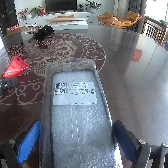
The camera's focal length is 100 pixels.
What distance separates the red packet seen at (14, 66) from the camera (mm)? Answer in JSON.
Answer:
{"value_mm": 161}
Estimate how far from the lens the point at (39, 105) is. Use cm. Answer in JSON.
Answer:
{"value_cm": 13.4}
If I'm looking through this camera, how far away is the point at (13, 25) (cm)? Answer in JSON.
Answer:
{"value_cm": 197.5}
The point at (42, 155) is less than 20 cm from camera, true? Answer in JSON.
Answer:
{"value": true}
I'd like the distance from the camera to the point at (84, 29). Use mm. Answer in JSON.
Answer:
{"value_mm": 417}
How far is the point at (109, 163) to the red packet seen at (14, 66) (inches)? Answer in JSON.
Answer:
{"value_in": 9.0}
